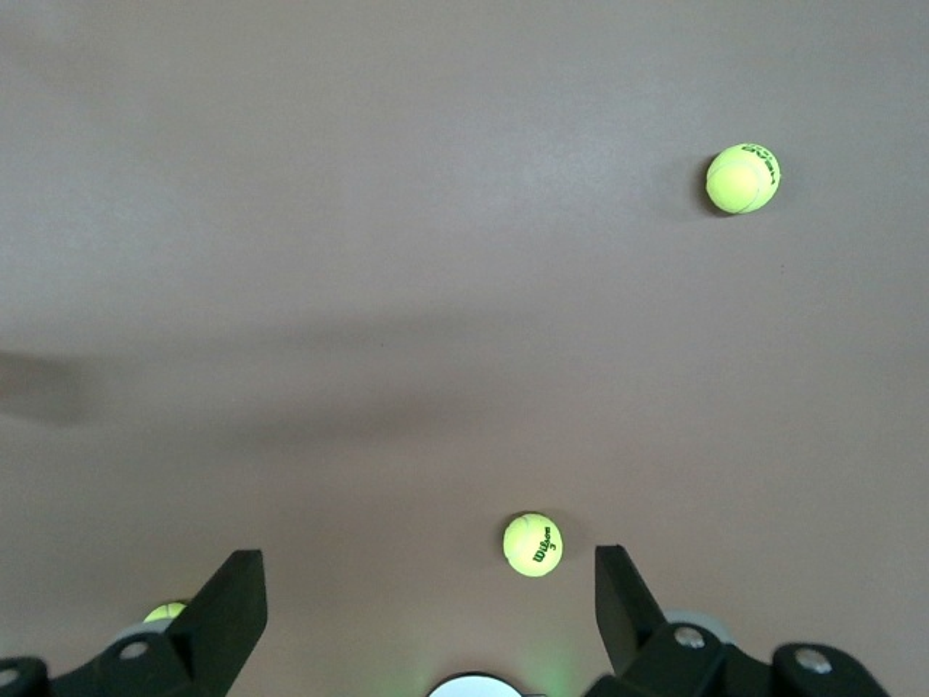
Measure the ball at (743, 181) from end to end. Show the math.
Real size: about 6.5 cm
Endpoints: (732, 146), (753, 210)
Size in pixels = sqrt((753 - 732)^2 + (210 - 146)^2) = 67 px
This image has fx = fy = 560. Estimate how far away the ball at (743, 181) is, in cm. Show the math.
Depth = focal length * real size / size in pixels = 560 * 6.5 / 67 = 54.3 cm
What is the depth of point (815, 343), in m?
0.63
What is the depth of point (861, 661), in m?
0.71
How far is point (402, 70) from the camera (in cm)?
57.8
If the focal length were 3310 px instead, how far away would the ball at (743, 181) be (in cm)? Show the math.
Depth = focal length * real size / size in pixels = 3310 * 6.5 / 67 = 321.1 cm
